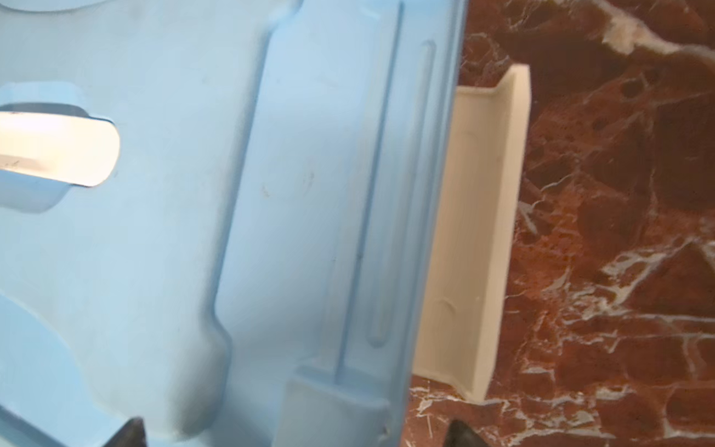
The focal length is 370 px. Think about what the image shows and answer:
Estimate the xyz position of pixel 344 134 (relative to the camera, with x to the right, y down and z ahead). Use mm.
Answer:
(-4, -22, 100)

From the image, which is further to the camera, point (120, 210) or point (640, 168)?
point (640, 168)

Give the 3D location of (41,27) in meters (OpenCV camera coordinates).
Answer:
(-0.141, -0.083, 0.143)

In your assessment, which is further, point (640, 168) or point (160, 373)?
point (640, 168)

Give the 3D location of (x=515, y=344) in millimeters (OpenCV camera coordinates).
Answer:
(93, 70, 250)

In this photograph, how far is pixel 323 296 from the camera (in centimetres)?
9.5

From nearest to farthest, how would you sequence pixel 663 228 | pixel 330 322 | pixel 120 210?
pixel 330 322
pixel 120 210
pixel 663 228

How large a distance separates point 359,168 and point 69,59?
0.445 feet

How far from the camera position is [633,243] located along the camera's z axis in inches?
9.76

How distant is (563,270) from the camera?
25.2cm

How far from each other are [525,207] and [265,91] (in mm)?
203

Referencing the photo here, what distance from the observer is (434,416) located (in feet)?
0.83

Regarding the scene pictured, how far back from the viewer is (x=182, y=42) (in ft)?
0.39

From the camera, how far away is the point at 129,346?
0.11 metres

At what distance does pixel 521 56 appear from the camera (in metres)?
0.28

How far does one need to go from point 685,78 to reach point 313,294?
273mm

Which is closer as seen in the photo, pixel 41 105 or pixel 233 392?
pixel 233 392

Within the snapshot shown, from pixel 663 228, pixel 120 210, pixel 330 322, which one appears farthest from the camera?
pixel 663 228

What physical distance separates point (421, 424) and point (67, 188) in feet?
0.79

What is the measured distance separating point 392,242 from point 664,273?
22.1 cm

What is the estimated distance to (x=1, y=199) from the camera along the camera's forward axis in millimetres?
132

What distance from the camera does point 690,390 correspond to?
0.23 m

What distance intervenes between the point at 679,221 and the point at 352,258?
9.23 inches
